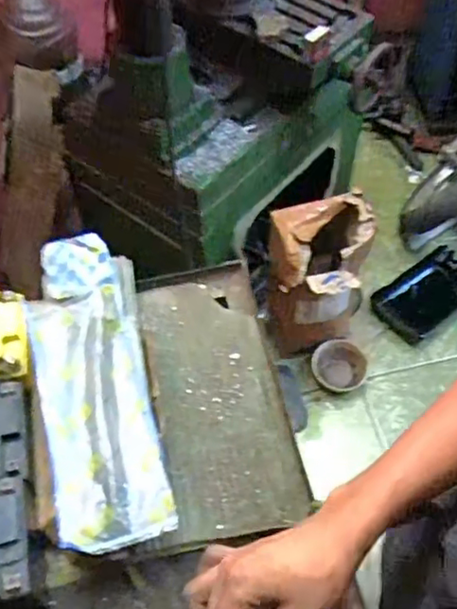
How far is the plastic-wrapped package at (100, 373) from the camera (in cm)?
66.2
